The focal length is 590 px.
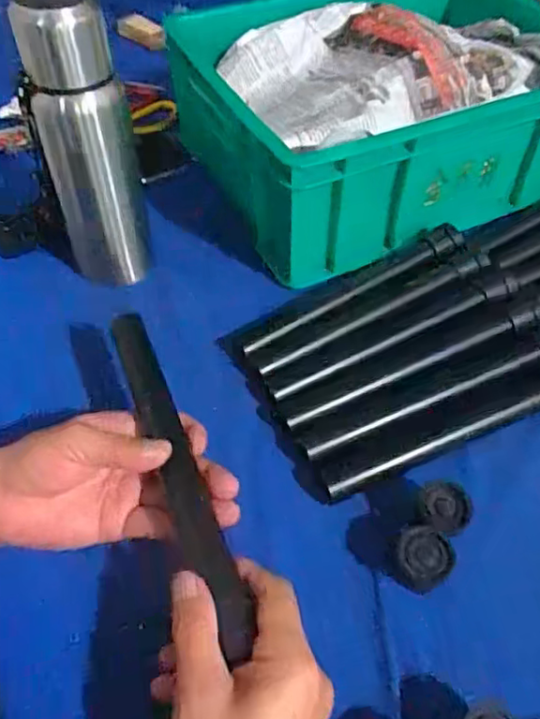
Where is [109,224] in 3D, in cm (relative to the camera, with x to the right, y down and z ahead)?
(-13.8, -11.8, 50.5)

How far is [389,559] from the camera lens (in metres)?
0.382

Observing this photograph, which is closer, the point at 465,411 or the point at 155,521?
the point at 155,521

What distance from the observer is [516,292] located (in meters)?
0.514

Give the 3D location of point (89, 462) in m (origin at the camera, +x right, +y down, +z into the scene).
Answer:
(-0.110, 0.061, 0.372)

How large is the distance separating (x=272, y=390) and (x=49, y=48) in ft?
0.940

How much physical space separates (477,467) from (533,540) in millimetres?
58

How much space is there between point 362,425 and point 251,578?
0.148 m

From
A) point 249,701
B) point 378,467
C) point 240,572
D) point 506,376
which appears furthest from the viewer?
point 506,376

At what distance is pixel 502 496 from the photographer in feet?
1.375

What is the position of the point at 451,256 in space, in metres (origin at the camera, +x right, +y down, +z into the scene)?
(0.169, -0.097, 0.535)

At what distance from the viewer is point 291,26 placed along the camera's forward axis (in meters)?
0.597

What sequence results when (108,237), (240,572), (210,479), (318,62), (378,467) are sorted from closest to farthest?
(240,572) → (210,479) → (378,467) → (108,237) → (318,62)

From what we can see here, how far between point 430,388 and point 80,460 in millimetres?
259

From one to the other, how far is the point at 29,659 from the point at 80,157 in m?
0.347

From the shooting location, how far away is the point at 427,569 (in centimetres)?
37.4

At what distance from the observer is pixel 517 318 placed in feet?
1.628

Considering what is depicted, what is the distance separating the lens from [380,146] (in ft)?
1.487

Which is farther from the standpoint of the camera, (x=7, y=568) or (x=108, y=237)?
(x=108, y=237)

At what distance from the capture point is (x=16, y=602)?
39.3 cm

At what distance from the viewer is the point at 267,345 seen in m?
0.484

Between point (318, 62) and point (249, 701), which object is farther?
point (318, 62)

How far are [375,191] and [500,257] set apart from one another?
140mm
